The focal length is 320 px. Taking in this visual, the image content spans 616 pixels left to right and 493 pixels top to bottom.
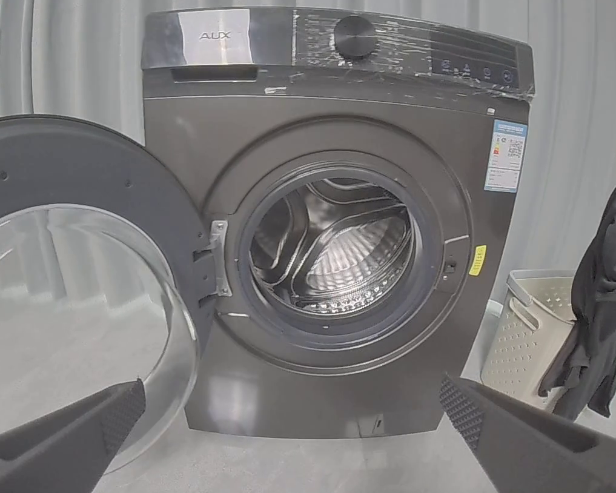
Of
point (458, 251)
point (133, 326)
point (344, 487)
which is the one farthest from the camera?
point (344, 487)

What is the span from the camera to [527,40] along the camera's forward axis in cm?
81.4

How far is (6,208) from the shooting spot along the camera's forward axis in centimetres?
21.0

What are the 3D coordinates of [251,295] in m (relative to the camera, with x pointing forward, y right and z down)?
(0.530, -0.096, 0.084)

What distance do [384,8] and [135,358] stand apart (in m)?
1.081

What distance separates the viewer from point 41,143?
0.221 metres

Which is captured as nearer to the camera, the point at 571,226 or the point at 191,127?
the point at 191,127

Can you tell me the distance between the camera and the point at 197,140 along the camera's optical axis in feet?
1.377

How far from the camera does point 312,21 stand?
363mm

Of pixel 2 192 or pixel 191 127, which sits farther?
pixel 191 127

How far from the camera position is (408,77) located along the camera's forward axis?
390 mm

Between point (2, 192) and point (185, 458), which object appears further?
point (185, 458)

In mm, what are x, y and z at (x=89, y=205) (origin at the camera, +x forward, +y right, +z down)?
(281, -227, -41)

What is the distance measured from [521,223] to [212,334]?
3.896 feet

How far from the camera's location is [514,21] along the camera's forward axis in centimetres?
81.6

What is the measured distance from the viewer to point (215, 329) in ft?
1.792

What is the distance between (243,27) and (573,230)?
1555 millimetres

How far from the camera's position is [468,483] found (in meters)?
0.582

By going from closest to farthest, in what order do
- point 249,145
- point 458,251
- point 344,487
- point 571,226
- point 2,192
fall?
point 2,192, point 249,145, point 458,251, point 344,487, point 571,226

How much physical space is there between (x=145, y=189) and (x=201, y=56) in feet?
0.657

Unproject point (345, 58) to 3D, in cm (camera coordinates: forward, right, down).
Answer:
(37.6, 5.3, -25.0)

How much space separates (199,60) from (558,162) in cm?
137.8

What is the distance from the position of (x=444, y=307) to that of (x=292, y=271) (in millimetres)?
412
